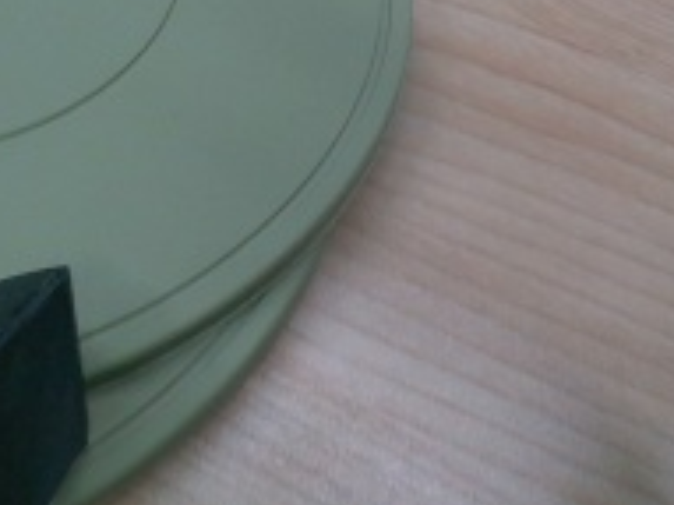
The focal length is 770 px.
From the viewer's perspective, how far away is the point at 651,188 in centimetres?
13.9

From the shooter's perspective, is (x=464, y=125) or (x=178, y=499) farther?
(x=464, y=125)

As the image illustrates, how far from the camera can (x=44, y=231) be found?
9.9 centimetres

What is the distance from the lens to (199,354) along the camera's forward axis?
0.373ft

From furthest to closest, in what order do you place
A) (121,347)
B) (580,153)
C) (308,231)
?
(580,153) > (308,231) > (121,347)

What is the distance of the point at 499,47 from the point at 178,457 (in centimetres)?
9.8

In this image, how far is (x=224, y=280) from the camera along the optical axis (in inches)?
4.55

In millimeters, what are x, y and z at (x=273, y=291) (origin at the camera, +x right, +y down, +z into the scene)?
(-10, 6, 119)

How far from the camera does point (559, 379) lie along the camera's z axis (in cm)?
12.1

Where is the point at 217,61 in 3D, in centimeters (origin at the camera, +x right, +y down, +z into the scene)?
(-1.8, -2.9, 11.9)

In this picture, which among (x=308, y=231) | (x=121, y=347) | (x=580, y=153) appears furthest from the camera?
(x=580, y=153)

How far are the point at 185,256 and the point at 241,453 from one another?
3.0cm

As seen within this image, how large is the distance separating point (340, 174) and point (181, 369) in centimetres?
3.8

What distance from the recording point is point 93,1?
12.3cm

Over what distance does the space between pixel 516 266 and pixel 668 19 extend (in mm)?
72

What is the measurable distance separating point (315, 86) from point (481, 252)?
39 millimetres

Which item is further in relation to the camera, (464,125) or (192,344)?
(464,125)

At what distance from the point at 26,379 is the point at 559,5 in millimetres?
129

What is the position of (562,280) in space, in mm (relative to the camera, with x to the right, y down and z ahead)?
(38, 5, 129)

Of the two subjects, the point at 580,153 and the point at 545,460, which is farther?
the point at 580,153

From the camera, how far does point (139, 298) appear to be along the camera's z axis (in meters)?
0.100

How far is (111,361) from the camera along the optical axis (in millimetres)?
96

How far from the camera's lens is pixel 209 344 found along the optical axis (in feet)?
0.376
